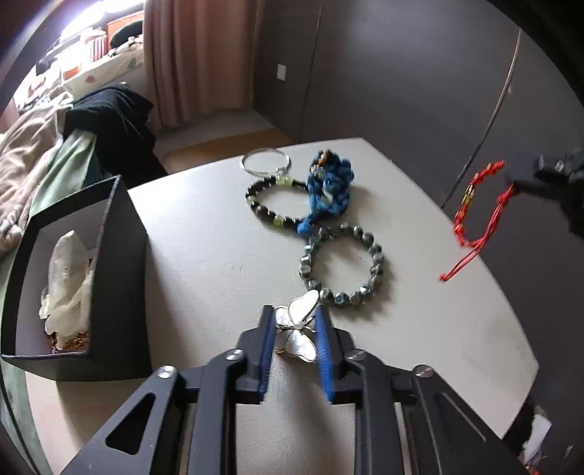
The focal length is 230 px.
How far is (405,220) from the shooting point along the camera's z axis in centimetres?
18.6

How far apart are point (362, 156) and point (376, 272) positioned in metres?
0.16

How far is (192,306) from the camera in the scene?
0.13 metres

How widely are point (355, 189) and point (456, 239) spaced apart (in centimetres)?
11.3

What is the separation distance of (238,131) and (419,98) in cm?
101.2

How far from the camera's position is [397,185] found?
8.44 inches

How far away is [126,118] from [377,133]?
0.86 metres

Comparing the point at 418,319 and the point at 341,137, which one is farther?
the point at 341,137

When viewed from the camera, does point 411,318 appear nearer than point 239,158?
Yes

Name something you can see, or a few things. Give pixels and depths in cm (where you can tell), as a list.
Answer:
- silver bangle (266, 163)
- grey beaded bracelet (376, 255)
- white butterfly brooch (295, 334): 11.3 cm
- dark bead bracelet (255, 204)
- open black box (120, 278): 9.5 cm
- pale table (204, 241): 15.5 cm

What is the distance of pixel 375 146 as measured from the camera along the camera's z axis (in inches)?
24.85

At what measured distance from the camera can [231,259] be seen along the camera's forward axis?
149 millimetres

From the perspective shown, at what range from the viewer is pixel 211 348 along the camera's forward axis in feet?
0.37

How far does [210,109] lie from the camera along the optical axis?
115.8 cm

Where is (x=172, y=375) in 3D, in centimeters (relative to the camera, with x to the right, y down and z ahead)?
(-4.3, 4.3, 6.2)

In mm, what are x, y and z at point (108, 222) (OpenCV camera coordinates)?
(-98, -16, 88)

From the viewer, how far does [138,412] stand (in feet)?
0.14
